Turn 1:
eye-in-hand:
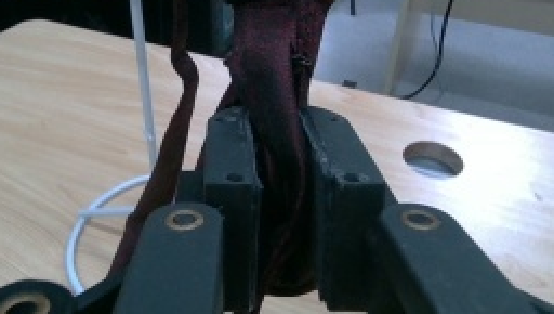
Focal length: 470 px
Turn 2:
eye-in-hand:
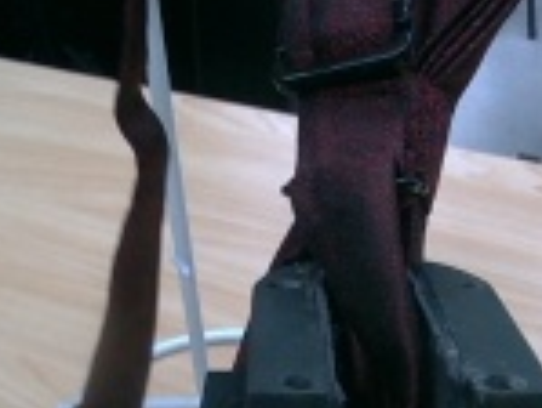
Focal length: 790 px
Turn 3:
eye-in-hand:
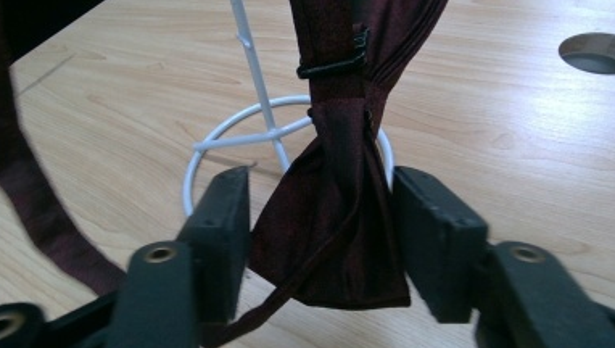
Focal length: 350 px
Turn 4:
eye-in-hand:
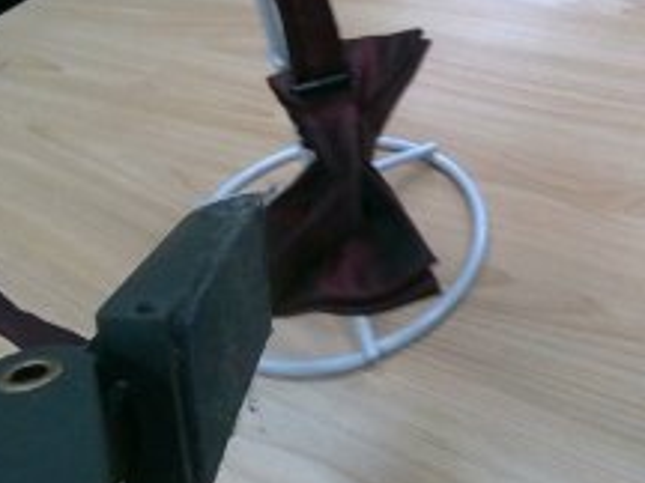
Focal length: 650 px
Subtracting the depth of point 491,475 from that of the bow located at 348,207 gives -0.055m.
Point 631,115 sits 0.302m from the camera.
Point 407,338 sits 0.241m from the camera.
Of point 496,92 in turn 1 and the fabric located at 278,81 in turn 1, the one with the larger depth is point 496,92 in turn 1.
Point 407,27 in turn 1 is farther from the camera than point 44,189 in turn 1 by 1.236m.
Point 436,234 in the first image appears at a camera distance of 0.071m.
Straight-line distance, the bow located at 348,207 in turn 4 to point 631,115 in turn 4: 0.220m.
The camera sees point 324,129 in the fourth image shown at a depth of 0.155m.
